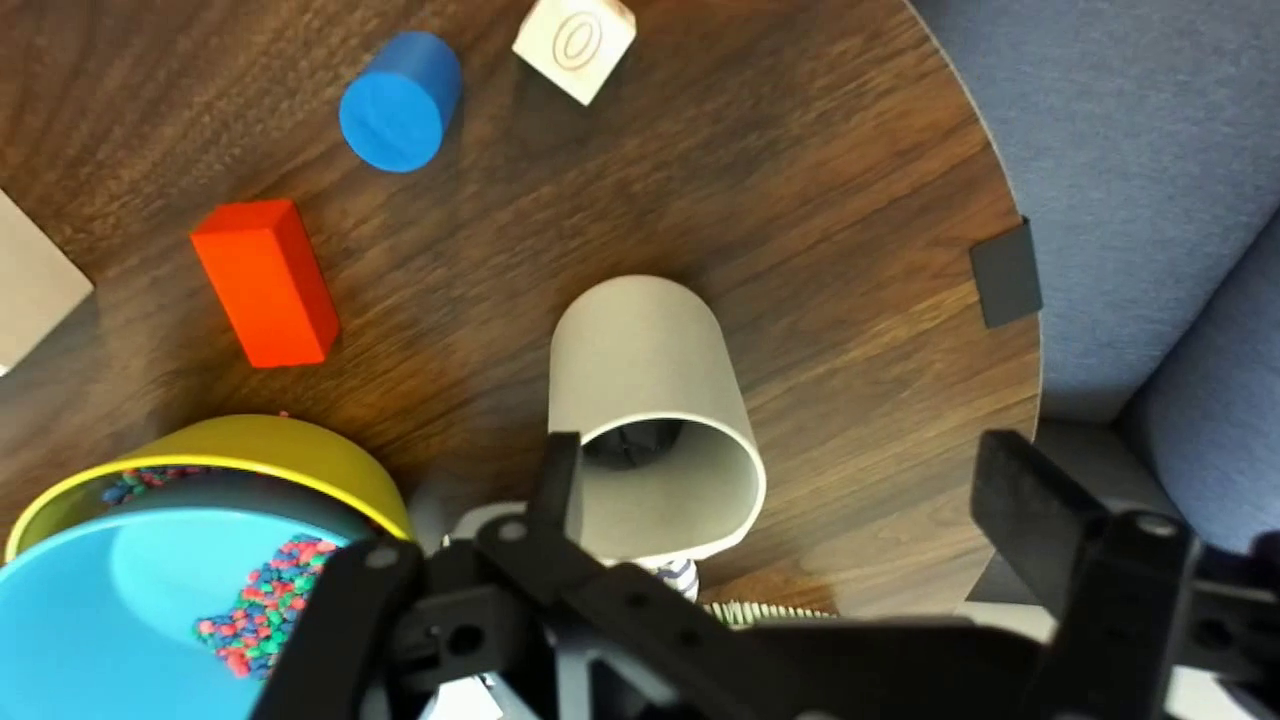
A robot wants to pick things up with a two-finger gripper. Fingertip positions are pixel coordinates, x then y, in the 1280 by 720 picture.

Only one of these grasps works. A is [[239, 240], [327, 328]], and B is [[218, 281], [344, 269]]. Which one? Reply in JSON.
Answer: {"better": "B", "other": "too_narrow"}

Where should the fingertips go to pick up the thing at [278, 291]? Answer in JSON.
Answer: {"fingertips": [[184, 219], [353, 280]]}

